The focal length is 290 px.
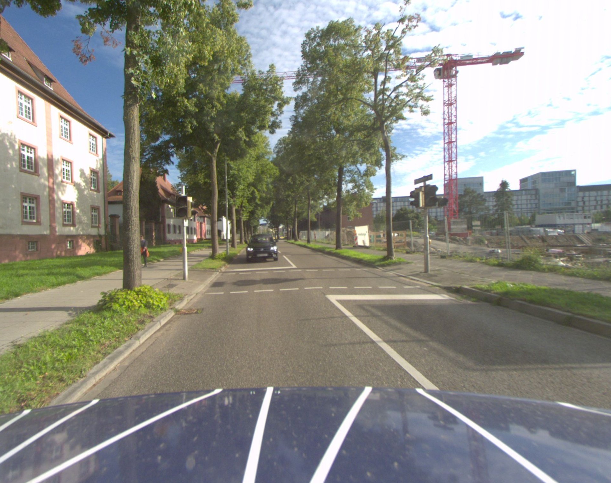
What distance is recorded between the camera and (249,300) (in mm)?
7571

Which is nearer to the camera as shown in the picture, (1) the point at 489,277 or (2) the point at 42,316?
(2) the point at 42,316

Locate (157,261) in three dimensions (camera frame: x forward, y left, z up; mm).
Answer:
(16215, 8806, -1166)

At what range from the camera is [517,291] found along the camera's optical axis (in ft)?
24.8

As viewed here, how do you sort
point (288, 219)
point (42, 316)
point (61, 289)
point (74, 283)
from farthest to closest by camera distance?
point (288, 219) → point (74, 283) → point (61, 289) → point (42, 316)

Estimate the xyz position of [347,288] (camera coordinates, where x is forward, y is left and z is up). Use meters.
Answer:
(9.01, -1.19, -1.43)

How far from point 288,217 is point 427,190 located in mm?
47766

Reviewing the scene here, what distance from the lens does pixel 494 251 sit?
44.2m

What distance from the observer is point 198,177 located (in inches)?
943

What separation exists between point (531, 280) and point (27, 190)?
2572 cm

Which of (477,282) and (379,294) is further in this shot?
(477,282)

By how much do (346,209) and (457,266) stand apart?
13.0m

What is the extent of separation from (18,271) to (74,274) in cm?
320

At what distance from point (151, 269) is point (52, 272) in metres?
3.73

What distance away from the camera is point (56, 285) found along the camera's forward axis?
8.01m

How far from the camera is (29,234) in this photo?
654 inches

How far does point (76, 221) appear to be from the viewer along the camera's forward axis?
70.1ft

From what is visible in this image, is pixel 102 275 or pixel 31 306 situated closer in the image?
pixel 31 306

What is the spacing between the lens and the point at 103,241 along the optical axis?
83.1 feet

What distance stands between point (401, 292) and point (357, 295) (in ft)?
4.49

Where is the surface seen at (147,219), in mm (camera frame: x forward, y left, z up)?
(38981, 22719, 3048)

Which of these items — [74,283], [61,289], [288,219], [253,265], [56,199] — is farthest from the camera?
[288,219]

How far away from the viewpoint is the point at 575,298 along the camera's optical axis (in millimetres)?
6771
